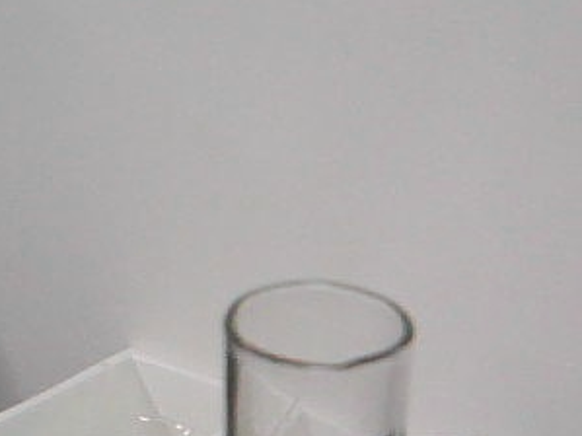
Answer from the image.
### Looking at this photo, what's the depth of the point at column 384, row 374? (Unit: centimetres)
10.2 cm

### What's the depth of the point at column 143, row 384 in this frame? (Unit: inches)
31.4 in

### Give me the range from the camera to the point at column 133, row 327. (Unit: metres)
0.807 m

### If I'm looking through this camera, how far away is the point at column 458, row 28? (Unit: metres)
0.609 m

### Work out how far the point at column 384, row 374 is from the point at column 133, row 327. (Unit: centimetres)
72.3 cm

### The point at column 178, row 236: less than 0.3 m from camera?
no

